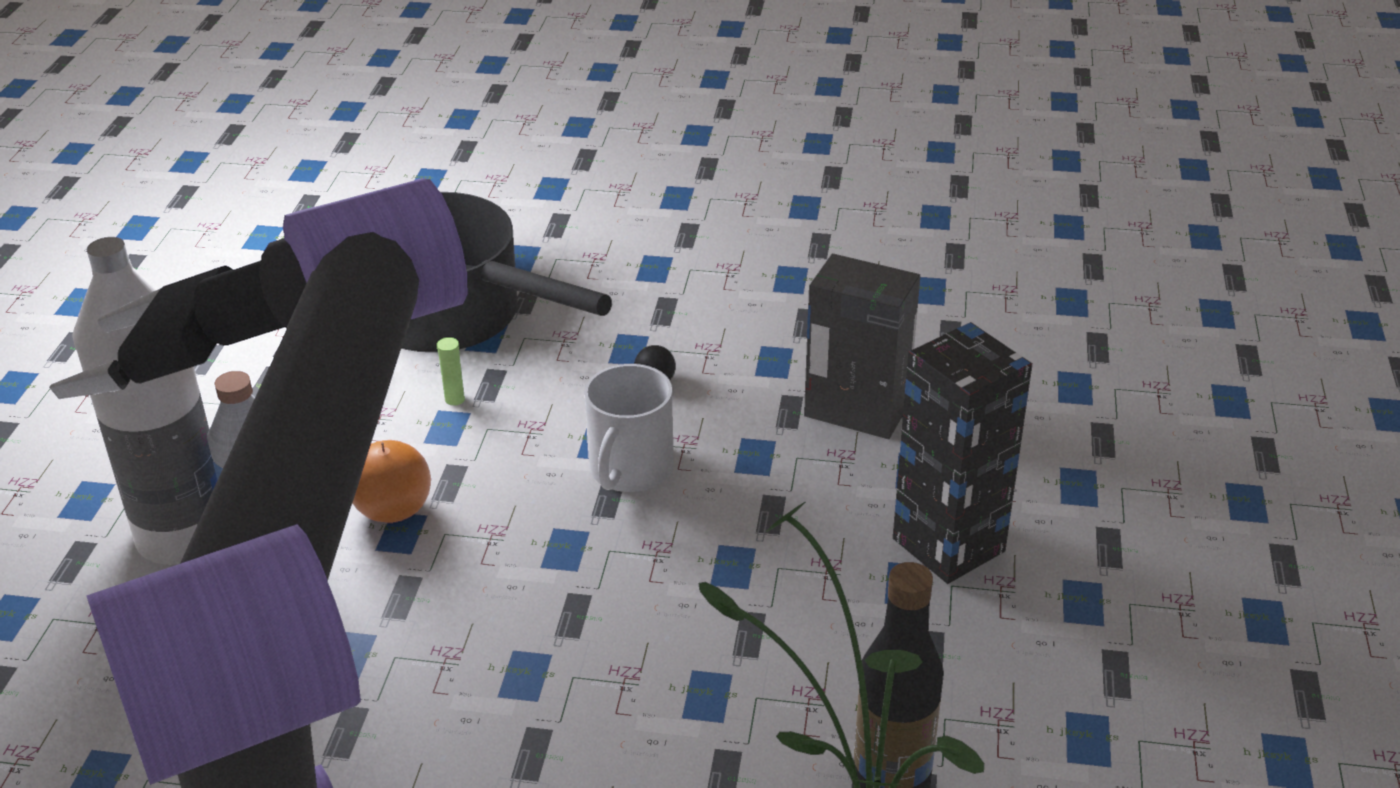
Q1. Let me check the distance from the mug at pixel x=633, y=438 to point x=953, y=145. [metres]
A1. ~0.75 meters

Q2. What's the depth of the mug at pixel x=633, y=438 in this frame? [metres]
A2. ~1.51 meters

Q3. How far from the box at pixel x=959, y=450 is the bottle at pixel x=146, y=420? [metres]
A3. ~0.68 meters

Q4. Compute the depth of the bottle at pixel x=146, y=420 in camera coordinates. [metres]
A4. ~1.38 meters

